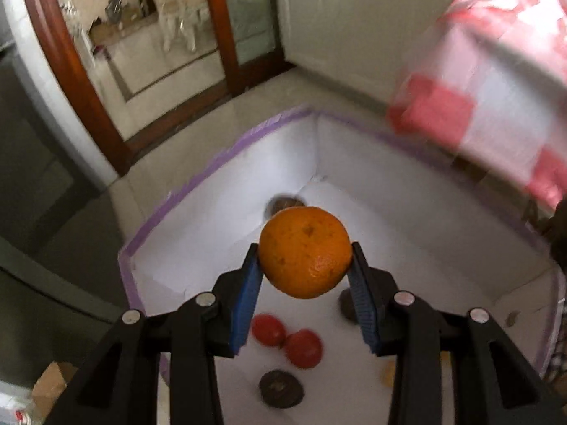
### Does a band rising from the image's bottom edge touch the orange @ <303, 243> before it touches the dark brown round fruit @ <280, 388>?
No.

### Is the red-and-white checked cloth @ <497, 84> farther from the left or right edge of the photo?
Left.

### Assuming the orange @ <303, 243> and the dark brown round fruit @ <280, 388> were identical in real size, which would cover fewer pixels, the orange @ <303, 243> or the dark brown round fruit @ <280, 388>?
The dark brown round fruit.

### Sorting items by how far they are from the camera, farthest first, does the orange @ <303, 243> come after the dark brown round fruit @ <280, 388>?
Yes.

